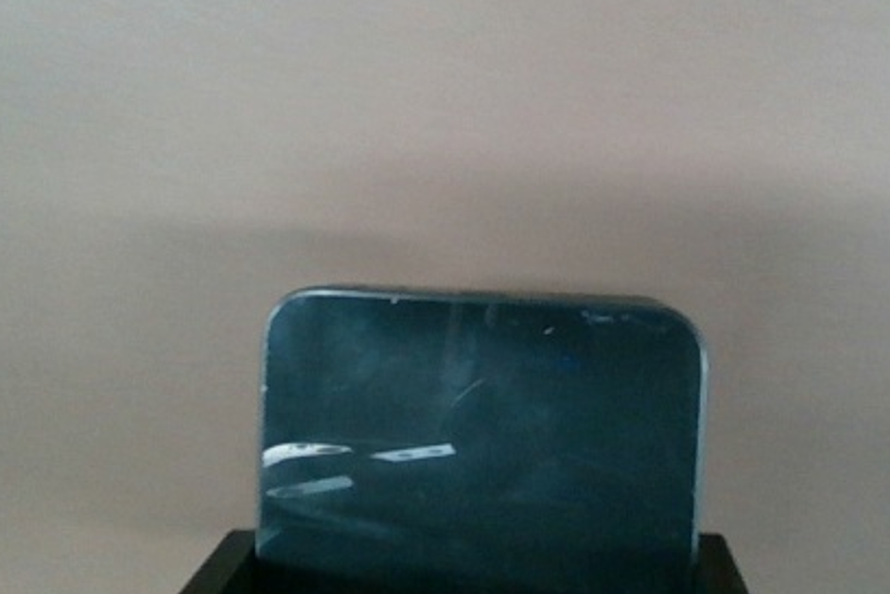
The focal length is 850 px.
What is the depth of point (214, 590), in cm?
13.1
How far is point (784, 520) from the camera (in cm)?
24.5
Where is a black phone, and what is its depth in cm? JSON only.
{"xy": [476, 533], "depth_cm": 14.1}
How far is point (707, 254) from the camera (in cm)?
22.7
